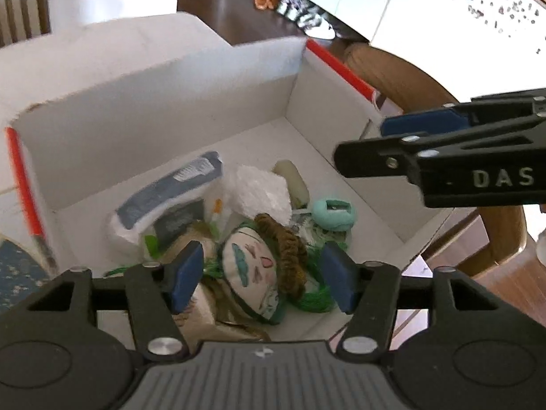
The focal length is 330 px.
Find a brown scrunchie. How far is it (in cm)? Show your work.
Position in the image: (292, 250)
Edges: (273, 218), (302, 294)
Apparent size = √((302 - 273)² + (294 - 218)²) = 81 px
Real size ≈ 5.7 cm
Distance from the camera = focal length × real size / apparent size = 330 × 5.7 / 81 = 23.2 cm
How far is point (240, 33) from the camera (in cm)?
200.3
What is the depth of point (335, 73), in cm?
29.8
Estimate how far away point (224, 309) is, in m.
0.193
